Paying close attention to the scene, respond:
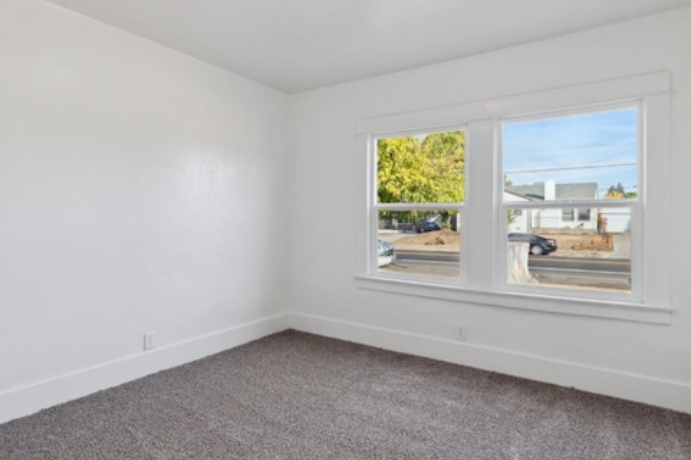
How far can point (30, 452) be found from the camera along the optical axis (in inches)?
84.8

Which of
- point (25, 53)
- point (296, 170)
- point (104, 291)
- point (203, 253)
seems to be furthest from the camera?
point (296, 170)

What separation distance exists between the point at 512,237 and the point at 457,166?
0.75m

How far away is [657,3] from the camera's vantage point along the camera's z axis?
280cm

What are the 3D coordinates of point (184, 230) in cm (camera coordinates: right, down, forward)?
(-136, 0, 352)

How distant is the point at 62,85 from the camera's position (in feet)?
8.61

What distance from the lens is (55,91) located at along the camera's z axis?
2588mm

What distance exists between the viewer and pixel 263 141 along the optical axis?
14.2 ft

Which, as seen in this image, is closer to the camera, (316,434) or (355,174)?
(316,434)

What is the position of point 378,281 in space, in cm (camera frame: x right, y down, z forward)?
(30, 48, 414)

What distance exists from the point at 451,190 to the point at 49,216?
311 cm

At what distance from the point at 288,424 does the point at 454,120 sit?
2.70m

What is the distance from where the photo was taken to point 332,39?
320cm

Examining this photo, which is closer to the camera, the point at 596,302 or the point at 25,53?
the point at 25,53

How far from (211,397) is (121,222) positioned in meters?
1.41

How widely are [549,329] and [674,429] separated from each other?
2.84 feet

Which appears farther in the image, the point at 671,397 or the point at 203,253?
the point at 203,253

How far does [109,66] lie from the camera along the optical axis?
2.88 metres

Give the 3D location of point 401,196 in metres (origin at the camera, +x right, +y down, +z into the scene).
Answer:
(0.52, -0.33, 4.16)

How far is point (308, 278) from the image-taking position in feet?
15.0

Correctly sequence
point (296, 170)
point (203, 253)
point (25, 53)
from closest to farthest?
point (25, 53)
point (203, 253)
point (296, 170)

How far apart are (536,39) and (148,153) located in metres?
3.09

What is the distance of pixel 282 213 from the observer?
4.60 metres
